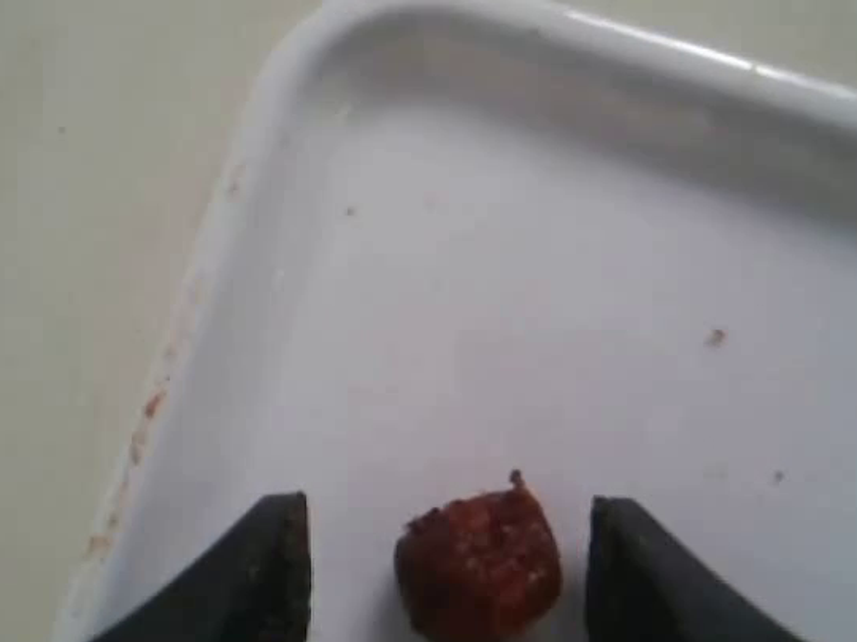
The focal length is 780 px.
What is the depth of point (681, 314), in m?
0.13
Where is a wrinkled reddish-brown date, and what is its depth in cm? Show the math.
Location: (478, 569)
Endpoints: (404, 605), (553, 536)
Span in the image = √((553 − 404)² + (605 − 536)²) = 164 px
True span ≈ 2.5 cm
Depth = focal length × true span ÷ span in the image = 780 × 2.5 ÷ 164 = 11.9 cm
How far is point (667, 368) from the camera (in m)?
0.13
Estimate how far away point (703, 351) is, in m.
0.13
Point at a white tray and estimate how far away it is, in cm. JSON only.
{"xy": [492, 217], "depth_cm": 13.6}
